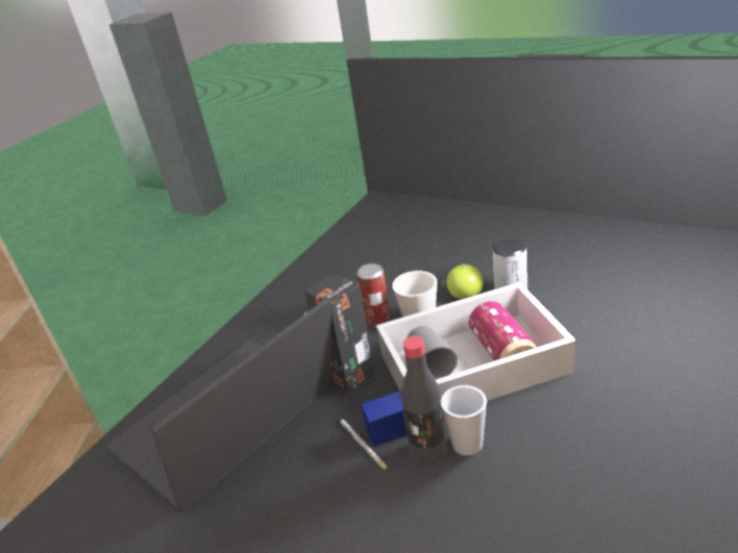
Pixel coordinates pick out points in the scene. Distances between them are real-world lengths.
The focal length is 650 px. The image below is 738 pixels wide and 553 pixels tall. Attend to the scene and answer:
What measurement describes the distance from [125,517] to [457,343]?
2.200 feet

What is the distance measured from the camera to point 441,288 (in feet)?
4.773

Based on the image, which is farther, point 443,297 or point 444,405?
point 443,297

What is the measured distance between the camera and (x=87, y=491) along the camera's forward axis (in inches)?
43.52

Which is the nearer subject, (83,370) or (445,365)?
(445,365)

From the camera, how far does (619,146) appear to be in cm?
149.8

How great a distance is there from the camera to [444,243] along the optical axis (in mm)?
1616

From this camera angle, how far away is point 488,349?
1199 mm

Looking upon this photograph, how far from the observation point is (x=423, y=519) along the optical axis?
0.967m

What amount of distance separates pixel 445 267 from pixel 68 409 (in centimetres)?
115.4

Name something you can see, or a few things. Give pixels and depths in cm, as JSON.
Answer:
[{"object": "bottle", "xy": [422, 406], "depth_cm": 97.9}, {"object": "cup", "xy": [415, 286], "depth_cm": 136.8}, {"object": "can", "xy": [373, 295], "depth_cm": 131.5}]

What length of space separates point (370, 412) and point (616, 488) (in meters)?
0.388

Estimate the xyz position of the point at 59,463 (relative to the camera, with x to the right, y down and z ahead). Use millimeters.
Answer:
(-837, 509, 1740)

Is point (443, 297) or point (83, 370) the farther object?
point (83, 370)

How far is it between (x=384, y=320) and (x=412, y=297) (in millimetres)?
100

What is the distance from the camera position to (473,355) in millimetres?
1250

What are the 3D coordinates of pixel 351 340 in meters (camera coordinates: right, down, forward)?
(-0.031, 0.115, 1.175)

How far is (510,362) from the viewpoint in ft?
3.676
